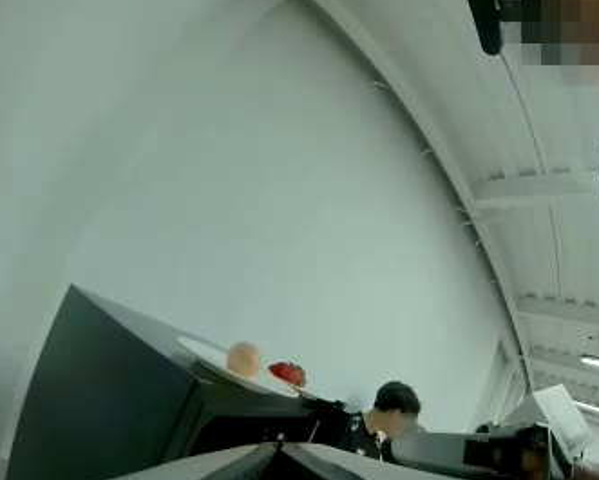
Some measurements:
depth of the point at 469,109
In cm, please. 165 centimetres, roughly.
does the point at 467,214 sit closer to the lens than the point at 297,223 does no
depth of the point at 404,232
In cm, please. The depth is 166 centimetres.
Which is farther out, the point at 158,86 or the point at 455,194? The point at 455,194, it's more distant.
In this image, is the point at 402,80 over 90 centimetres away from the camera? yes
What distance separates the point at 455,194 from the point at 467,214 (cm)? I get 23 centimetres.
